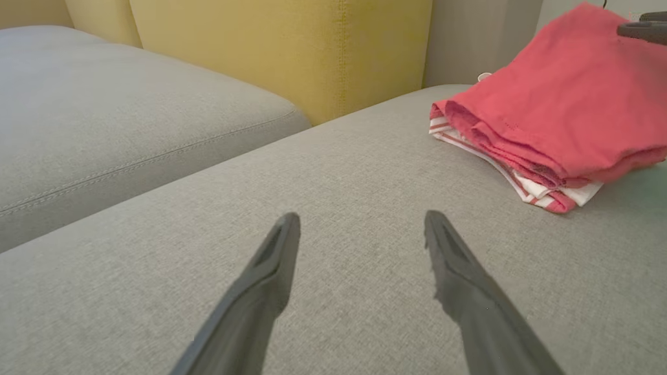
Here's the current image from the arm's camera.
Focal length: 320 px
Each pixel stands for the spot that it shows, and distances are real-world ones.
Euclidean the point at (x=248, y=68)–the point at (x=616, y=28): 0.661 m.
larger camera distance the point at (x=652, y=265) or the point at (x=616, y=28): The point at (x=616, y=28).
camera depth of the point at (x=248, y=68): 0.718 m.
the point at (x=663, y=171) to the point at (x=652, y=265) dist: 0.169 m.
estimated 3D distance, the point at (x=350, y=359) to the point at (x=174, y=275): 0.127 m.
